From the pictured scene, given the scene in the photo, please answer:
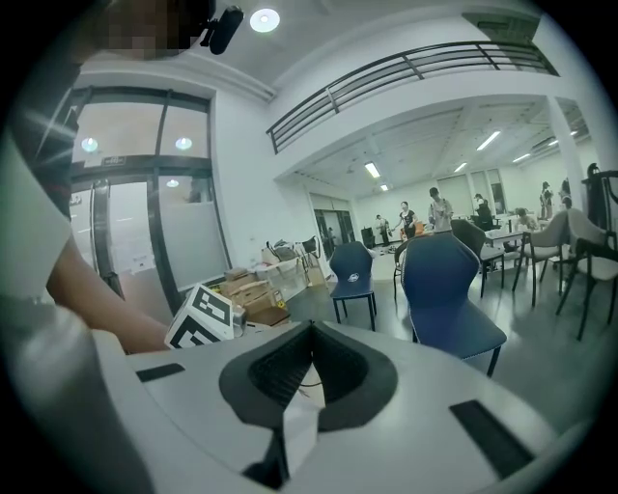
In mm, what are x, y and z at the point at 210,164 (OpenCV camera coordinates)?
(-2252, -1848, 2635)

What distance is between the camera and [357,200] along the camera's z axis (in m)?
8.251

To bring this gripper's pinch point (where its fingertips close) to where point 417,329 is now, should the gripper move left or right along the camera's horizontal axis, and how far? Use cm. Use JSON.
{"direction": "right", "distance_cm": 63.4}

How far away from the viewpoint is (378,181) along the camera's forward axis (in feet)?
20.667

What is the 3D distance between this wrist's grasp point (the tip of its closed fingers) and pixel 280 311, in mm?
1664

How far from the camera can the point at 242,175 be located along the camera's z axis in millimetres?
2920

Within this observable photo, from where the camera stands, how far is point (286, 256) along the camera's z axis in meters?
2.645

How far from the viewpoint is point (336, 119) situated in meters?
2.382

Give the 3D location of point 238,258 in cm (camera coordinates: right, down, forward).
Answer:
(-145.0, 22.2, 273.5)

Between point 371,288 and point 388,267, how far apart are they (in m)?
3.021

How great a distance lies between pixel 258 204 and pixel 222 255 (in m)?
1.400

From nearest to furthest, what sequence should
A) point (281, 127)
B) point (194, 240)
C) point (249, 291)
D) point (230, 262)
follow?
point (249, 291) < point (194, 240) < point (230, 262) < point (281, 127)

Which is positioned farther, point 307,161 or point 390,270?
point 390,270

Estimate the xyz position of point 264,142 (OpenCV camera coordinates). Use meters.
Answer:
(-1.313, -2.892, 3.425)

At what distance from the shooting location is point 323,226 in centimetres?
595.2

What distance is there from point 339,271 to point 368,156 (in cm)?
387.5

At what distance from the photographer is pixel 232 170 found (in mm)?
2715

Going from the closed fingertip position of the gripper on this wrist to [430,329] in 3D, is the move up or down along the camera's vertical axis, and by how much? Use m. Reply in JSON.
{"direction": "down", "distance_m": 0.426}

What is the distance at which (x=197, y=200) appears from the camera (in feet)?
8.183

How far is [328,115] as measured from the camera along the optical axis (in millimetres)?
2667

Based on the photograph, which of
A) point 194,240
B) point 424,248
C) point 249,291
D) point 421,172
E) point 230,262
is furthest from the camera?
point 421,172

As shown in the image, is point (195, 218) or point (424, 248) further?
point (195, 218)

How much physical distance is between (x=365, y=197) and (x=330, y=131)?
5.776 meters

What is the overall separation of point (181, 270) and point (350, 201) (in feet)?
24.314

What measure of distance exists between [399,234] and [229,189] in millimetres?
8552

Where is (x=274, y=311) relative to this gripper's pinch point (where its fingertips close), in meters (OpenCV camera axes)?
(-0.423, 0.695, 1.486)

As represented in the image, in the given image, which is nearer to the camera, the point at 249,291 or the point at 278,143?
the point at 249,291
